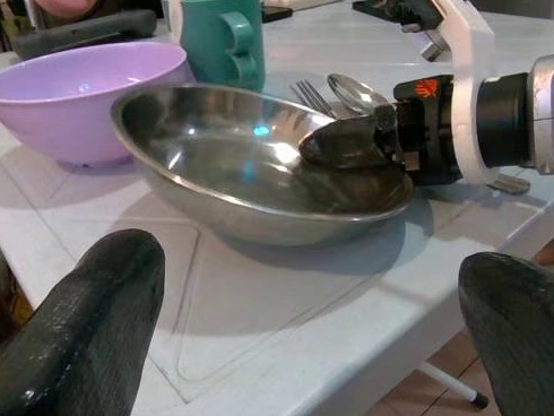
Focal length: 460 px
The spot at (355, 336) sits 7.7 inches from the camera.
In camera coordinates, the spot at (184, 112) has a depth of 11.8 inches.
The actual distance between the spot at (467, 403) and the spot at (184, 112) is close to 34.3 inches.
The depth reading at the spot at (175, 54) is 14.5 inches.
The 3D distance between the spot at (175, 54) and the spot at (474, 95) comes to 9.2 inches.
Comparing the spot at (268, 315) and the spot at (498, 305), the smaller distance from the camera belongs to the spot at (498, 305).
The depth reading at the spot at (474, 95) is 8.9 inches.
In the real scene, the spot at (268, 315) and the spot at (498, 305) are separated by 5.3 inches, point to point.
